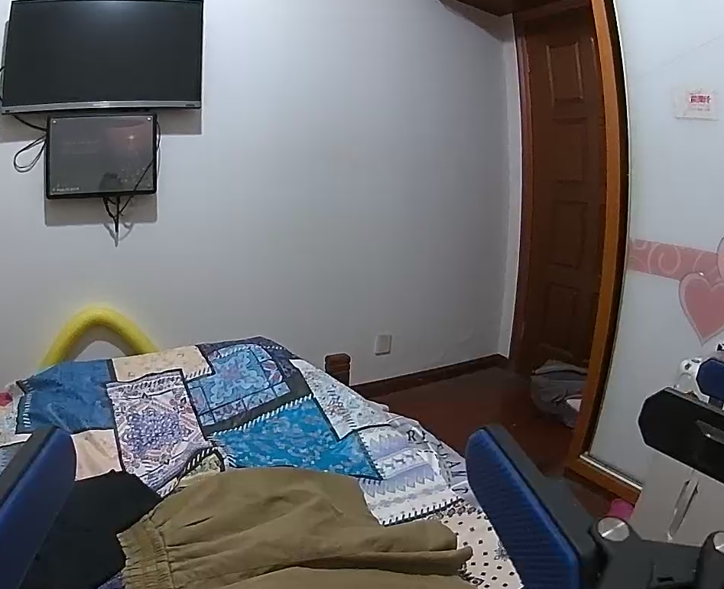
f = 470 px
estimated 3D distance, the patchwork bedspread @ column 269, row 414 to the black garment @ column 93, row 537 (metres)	0.43
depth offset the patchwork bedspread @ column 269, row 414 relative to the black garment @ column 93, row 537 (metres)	0.38
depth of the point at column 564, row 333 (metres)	2.32
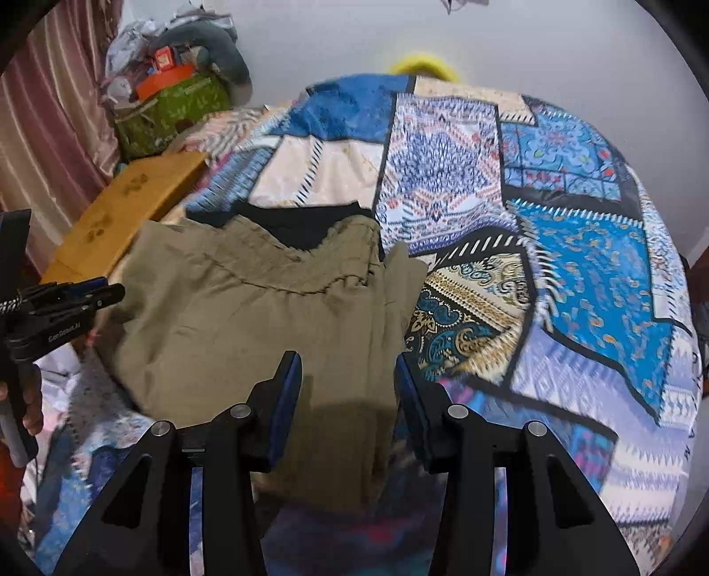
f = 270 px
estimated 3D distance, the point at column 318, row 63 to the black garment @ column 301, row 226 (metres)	1.15
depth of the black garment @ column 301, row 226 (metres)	0.30
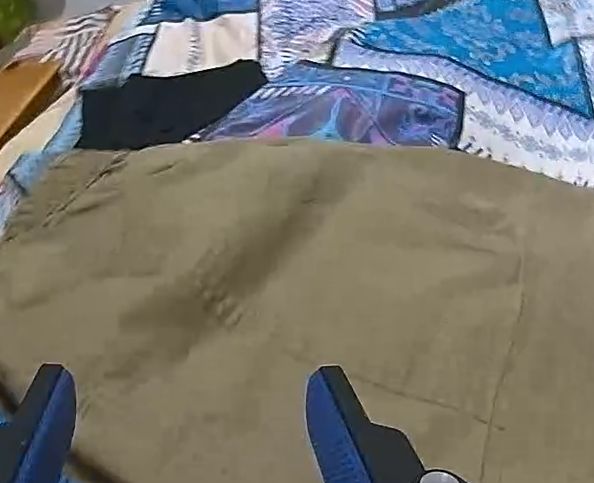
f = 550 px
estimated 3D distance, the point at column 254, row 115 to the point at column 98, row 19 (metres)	0.84
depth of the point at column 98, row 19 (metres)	1.08
